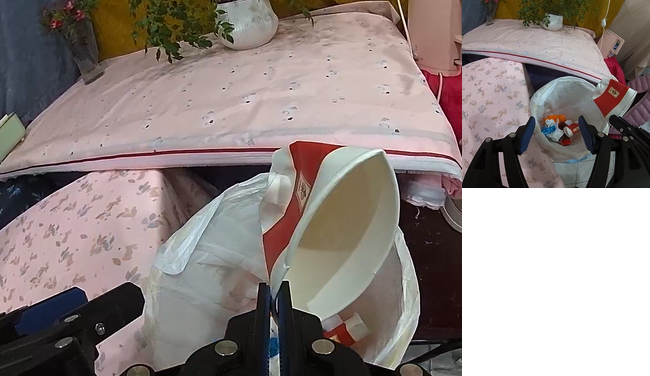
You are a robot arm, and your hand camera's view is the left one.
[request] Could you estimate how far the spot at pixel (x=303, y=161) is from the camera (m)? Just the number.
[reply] 0.134
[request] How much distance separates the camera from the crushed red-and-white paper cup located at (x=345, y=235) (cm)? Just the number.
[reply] 14.0
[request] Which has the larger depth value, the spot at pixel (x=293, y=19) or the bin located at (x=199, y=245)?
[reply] spot at pixel (x=293, y=19)
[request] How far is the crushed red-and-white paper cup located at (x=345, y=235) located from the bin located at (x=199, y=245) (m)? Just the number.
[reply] 0.184
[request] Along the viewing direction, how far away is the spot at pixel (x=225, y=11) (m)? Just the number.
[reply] 0.576
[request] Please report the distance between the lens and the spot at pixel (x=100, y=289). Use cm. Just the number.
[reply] 29.9
